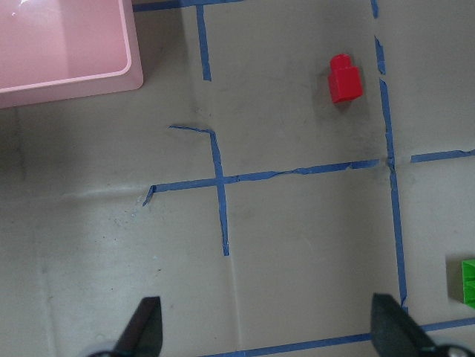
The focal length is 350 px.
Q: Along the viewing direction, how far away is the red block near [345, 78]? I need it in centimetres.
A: Around 43.8 centimetres.
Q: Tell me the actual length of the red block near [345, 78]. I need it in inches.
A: It's about 2.4 inches long.
